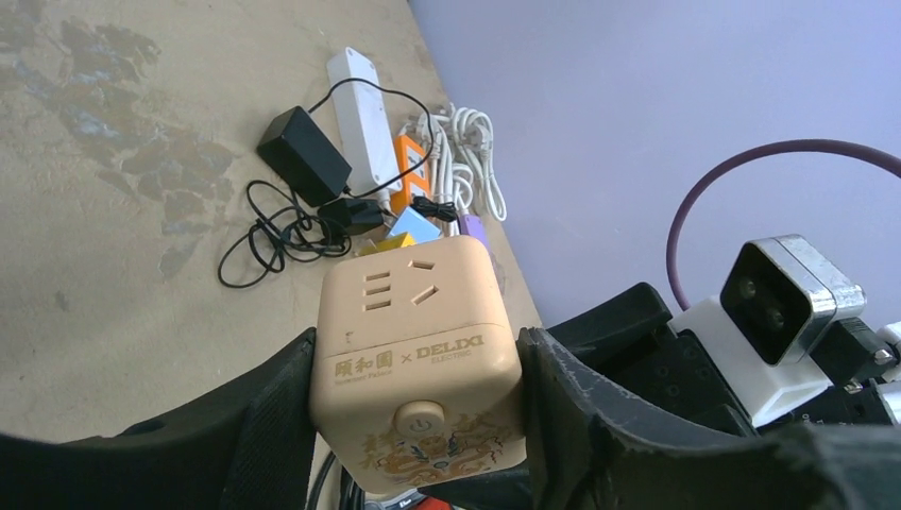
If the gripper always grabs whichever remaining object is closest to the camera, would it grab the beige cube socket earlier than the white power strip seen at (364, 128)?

Yes.

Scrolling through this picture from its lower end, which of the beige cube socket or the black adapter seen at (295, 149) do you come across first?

The beige cube socket.

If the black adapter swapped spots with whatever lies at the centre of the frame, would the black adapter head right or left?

Right.

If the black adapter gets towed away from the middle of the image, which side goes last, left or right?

Right.

